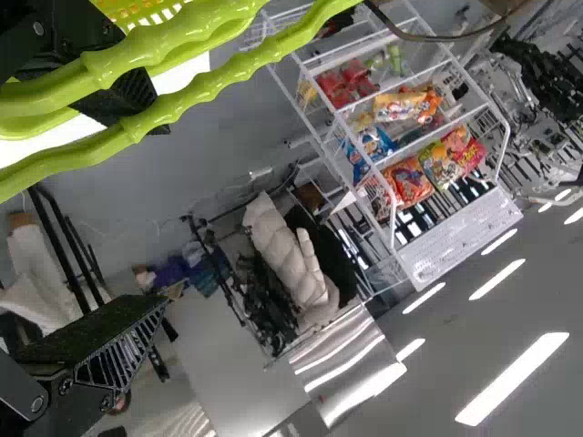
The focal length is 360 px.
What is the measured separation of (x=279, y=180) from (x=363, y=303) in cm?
157.0

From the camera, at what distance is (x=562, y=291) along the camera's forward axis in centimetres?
412.4

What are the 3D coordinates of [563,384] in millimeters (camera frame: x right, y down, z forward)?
(2029, 1266, 2640)

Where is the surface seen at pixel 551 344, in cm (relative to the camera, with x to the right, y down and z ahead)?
(222.1, 110.6, 301.6)

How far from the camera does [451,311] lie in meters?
5.942

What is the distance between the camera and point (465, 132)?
1.757 meters

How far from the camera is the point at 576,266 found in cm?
452.2

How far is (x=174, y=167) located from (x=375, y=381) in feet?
9.606

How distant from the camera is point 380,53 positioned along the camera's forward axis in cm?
179.2

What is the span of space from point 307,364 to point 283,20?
3.106 meters

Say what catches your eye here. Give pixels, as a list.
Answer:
- green handles (138, 50)
- unclamped handles (168, 41)

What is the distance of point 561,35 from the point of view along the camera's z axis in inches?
204.14

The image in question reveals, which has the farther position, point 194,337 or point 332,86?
point 194,337

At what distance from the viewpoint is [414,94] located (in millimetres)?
1589

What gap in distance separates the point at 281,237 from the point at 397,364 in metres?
1.902

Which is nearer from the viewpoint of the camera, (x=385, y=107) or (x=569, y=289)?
(x=385, y=107)

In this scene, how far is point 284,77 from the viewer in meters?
2.227
